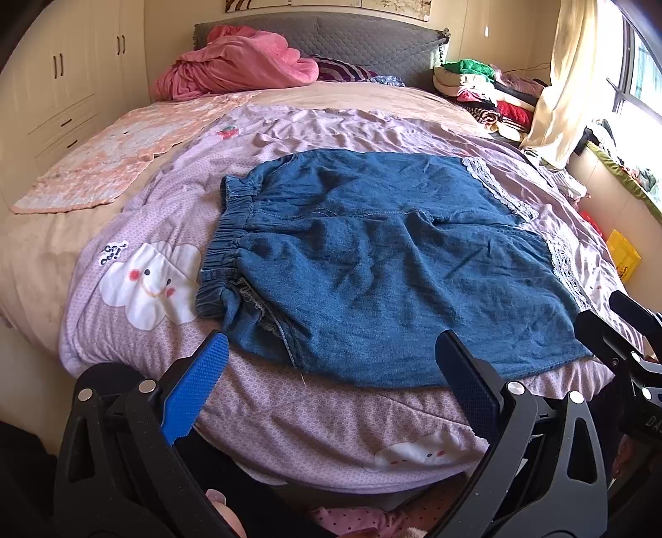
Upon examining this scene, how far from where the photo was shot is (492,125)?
1.27 meters

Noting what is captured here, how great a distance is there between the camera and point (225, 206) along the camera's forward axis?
29.6 centimetres

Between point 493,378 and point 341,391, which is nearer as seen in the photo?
point 493,378

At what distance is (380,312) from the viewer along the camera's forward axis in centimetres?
20.3

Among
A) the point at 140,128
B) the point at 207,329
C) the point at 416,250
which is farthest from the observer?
the point at 140,128

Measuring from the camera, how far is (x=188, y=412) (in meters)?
0.07

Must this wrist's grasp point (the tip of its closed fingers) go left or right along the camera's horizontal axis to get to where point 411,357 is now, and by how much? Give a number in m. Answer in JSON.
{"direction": "right", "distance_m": 0.063}

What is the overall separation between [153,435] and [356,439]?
17.1 centimetres

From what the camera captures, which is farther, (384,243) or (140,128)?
(140,128)

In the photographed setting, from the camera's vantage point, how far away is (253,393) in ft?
0.57

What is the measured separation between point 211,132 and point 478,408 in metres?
0.63

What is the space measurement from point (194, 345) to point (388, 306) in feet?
0.55

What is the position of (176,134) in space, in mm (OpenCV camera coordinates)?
(-435, -367, 554)

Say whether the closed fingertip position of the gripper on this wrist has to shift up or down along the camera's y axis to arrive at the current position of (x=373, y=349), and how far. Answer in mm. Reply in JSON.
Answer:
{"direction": "down", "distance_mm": 29}

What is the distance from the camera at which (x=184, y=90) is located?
1035 millimetres

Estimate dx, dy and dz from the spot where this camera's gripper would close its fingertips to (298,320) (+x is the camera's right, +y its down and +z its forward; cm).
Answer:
(-2.2, 0.5, 4.3)

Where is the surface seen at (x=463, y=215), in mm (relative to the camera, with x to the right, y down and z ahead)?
(172, -63, 293)

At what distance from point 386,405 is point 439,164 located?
40.6 centimetres

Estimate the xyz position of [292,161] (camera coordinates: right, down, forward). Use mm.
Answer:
(-55, -150, 348)

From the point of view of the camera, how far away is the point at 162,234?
10.00 inches

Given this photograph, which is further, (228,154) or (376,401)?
(228,154)

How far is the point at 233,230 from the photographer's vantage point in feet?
0.80

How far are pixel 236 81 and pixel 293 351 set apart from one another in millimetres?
1383

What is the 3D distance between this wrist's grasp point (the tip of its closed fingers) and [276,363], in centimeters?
8.0

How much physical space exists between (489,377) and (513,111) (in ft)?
6.61

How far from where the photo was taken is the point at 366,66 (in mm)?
1546

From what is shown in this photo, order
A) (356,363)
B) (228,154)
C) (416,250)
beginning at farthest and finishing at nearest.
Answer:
(228,154) > (416,250) > (356,363)
